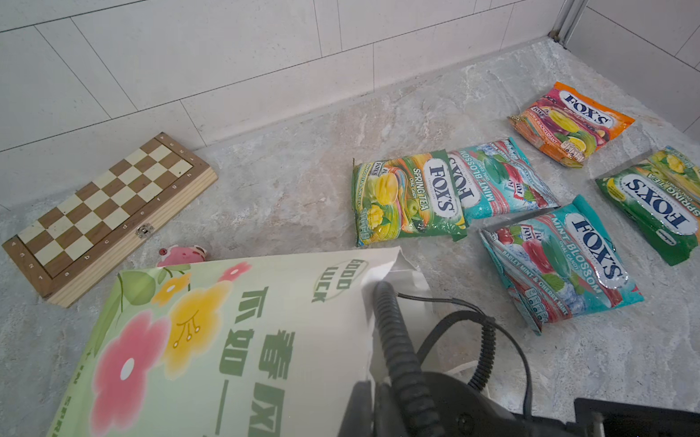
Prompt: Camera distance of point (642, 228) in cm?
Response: 37.3 cm

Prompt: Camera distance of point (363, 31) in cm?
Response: 51.7 cm

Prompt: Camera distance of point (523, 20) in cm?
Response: 62.2 cm

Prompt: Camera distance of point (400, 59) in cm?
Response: 58.1 cm

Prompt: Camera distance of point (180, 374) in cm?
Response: 16.4 cm

